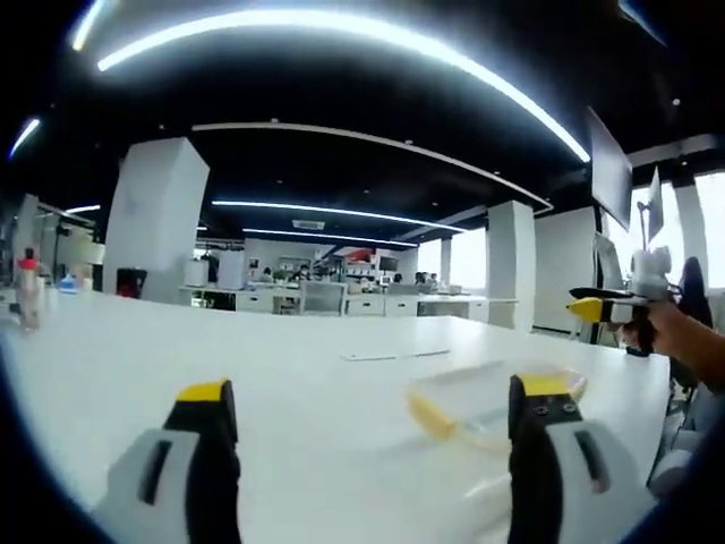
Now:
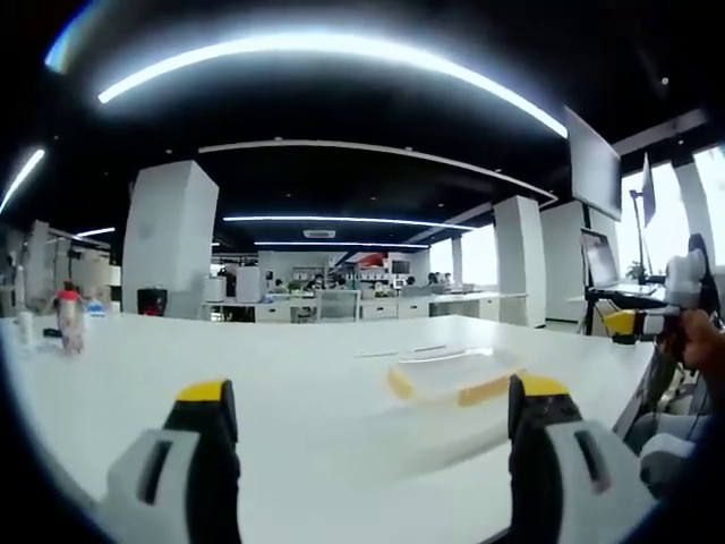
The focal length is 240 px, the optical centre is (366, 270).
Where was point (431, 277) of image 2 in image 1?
[418, 276]
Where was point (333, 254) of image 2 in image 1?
[321, 246]
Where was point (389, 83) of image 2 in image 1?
[395, 72]
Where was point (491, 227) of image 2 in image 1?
[482, 230]
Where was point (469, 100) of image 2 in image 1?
[476, 98]
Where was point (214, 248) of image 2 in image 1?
[200, 232]
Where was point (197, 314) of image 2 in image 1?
[176, 298]
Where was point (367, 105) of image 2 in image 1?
[370, 94]
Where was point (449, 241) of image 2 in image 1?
[438, 242]
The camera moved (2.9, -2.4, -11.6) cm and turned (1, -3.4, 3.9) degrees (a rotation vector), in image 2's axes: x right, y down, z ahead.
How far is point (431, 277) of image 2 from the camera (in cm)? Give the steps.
Same point in image 1: (418, 276)
Lens distortion: small
Without the rotation = (418, 276) rotated by (-1, 3.4, -3.9) degrees = (434, 276)
Shift in x = 434 - 431 = 3 px, too small to triangulate
Depth ≈ 563.7 cm
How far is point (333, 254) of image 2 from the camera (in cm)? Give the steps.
Same point in image 1: (321, 246)
Lens distortion: small
Without the rotation = (321, 246) rotated by (-1, 3.4, -3.9) degrees = (334, 253)
Shift in x = 334 - 333 = 1 px, too small to triangulate
Depth ≈ 584.9 cm
